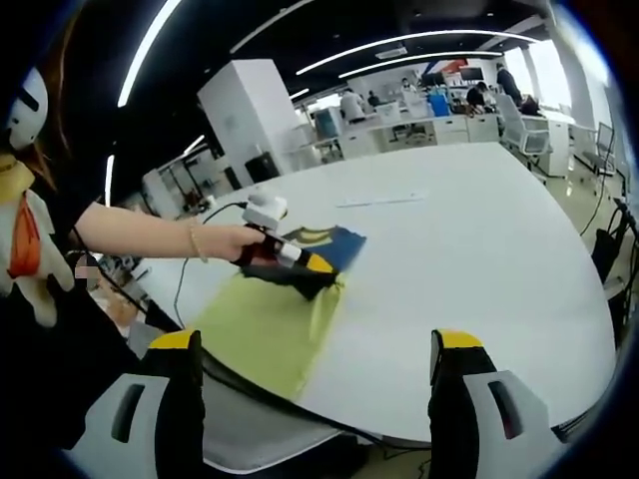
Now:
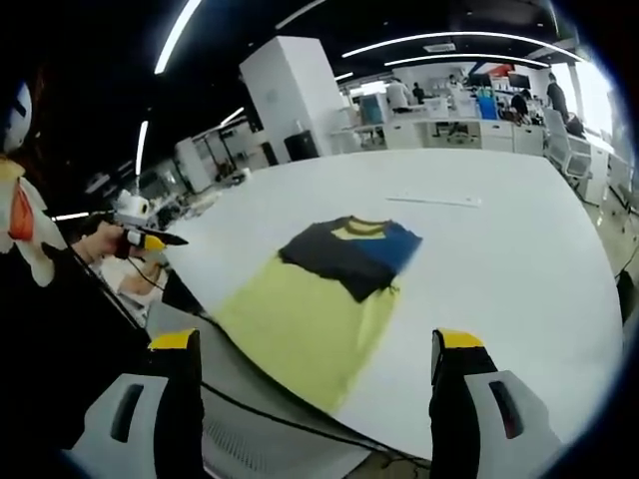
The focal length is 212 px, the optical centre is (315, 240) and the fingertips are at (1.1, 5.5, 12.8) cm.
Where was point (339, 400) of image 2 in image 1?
[298, 387]
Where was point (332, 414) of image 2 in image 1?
[293, 400]
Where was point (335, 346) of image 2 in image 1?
[291, 341]
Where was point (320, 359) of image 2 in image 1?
[279, 354]
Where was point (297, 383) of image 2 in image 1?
[261, 377]
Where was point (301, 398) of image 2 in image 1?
[265, 389]
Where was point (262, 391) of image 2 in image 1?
[232, 387]
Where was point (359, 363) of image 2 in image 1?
[313, 354]
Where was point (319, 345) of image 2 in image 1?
[277, 342]
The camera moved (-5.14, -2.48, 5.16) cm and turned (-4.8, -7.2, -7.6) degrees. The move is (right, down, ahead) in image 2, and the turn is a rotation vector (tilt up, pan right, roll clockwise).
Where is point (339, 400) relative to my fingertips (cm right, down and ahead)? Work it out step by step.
Match in image 1: (298, 387)
Lens distortion: too large to triangulate
Estimated depth ≈ 22.8 cm
Right of the camera ≈ 3.3 cm
Down from the camera ≈ 21.9 cm
Offset = (right, down, depth) - fingertips = (3.3, 21.9, 22.8) - (1.1, 5.5, 12.8) = (2.2, 16.4, 10.0) cm
Is that point where the fingertips would close? no
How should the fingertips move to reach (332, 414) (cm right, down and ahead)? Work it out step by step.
Match in image 1: (293, 400)
Lens distortion: too large to triangulate
Estimated depth ≈ 21.1 cm
Right of the camera ≈ 2.3 cm
Down from the camera ≈ 23.3 cm
Offset = (right, down, depth) - fingertips = (2.3, 23.3, 21.1) - (1.1, 5.5, 12.8) = (1.2, 17.8, 8.3) cm
Is that point where the fingertips would close? no
